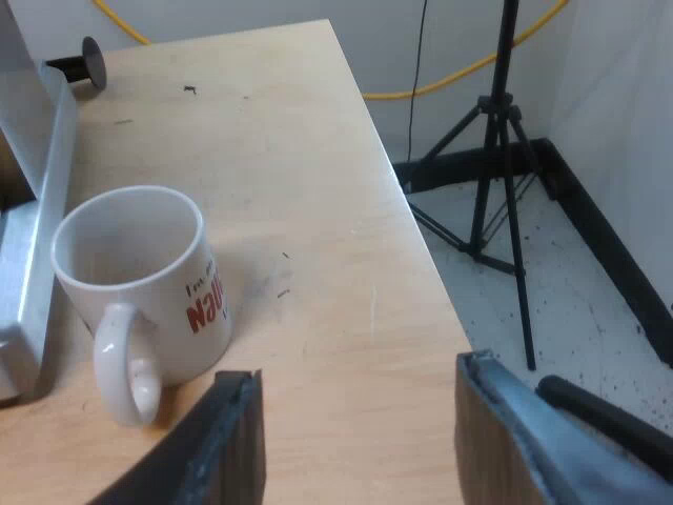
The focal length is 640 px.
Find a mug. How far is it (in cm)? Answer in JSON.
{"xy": [137, 284], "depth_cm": 32.8}
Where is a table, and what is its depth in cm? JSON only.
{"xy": [315, 210], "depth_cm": 50.6}
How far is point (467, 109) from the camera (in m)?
1.485
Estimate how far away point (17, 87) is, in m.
0.460
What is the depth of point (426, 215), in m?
1.531
